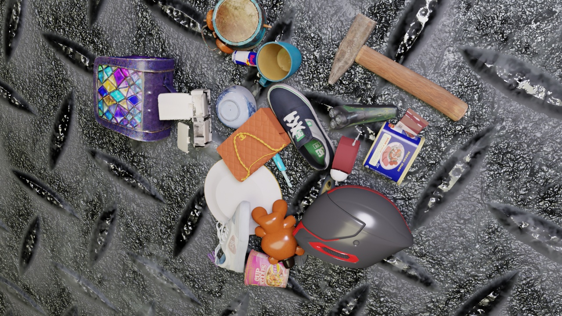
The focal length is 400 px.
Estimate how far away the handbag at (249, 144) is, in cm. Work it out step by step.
Edge pixels: (226, 165), (279, 121)
Real span across the view ≈ 16.9 cm
Span in the image = sqrt((279 - 226)^2 + (165 - 121)^2) = 69 px
Depth = focal length * real span / span in the image = 400 * 16.9 / 69 = 98.0 cm
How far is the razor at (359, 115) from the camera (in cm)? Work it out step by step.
Edge pixels: (330, 121), (397, 108)
Real span across the view ≈ 15.2 cm
Span in the image = sqrt((397 - 330)^2 + (121 - 108)^2) = 68 px
Depth = focal length * real span / span in the image = 400 * 15.2 / 68 = 89.4 cm
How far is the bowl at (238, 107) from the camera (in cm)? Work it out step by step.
Edge pixels: (219, 120), (249, 90)
Real span across the view ≈ 10.5 cm
Span in the image = sqrt((249 - 219)^2 + (120 - 90)^2) = 42 px
Depth = focal length * real span / span in the image = 400 * 10.5 / 42 = 100.0 cm
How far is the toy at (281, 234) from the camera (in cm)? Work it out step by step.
Edge pixels: (273, 203), (294, 264)
Real span across the view ≈ 16.6 cm
Span in the image = sqrt((294 - 273)^2 + (264 - 203)^2) = 65 px
Depth = focal length * real span / span in the image = 400 * 16.6 / 65 = 102.2 cm
